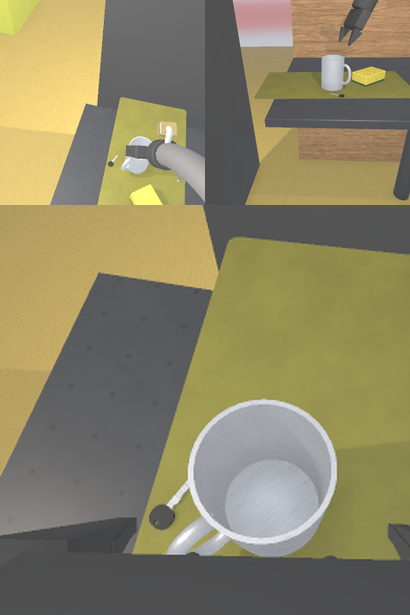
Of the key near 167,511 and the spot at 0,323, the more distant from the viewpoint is the spot at 0,323.
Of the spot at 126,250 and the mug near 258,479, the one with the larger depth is the spot at 126,250.
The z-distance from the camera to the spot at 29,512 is 0.347 meters.
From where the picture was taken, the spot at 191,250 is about 1.557 meters away.
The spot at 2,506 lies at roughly 0.355 meters from the camera.
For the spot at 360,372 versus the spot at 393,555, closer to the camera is the spot at 393,555.
